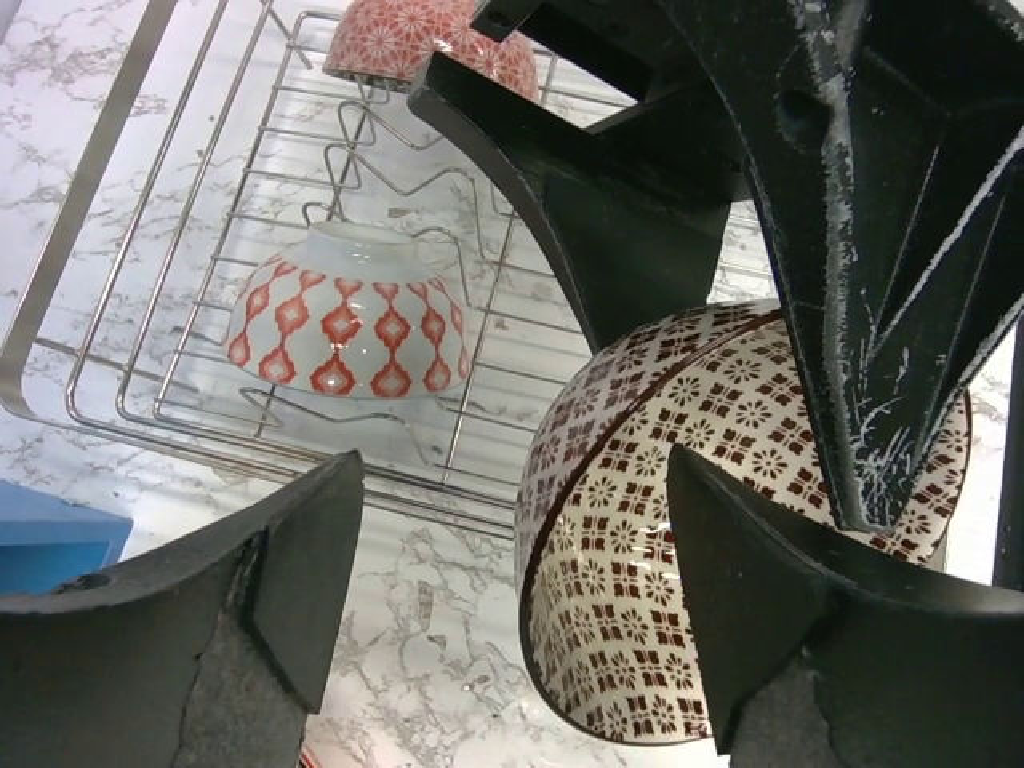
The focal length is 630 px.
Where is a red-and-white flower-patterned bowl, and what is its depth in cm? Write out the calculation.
Location: (386, 39)
Edges: (335, 38), (531, 52)
Span in pixels = sqrt((531 - 335)**2 + (52 - 38)**2) = 196 px
Physical span ~ 9.6 cm
Distance from the camera = focal length * physical span / span in pixels = 630 * 9.6 / 196 = 30.9 cm
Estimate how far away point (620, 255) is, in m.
0.176
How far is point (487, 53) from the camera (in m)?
0.292
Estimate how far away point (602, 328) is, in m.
0.175
